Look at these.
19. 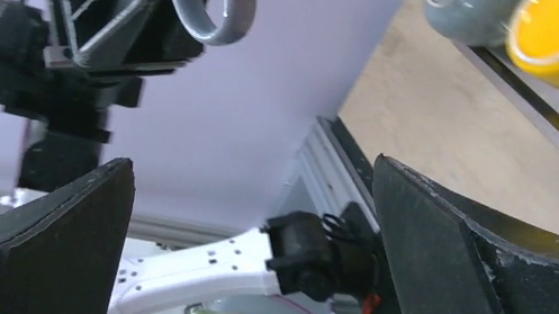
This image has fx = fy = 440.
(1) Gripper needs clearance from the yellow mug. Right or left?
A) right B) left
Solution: B
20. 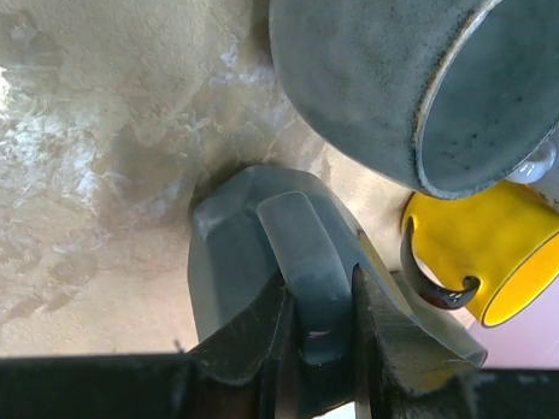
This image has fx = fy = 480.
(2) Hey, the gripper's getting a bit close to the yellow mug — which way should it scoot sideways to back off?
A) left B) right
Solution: A
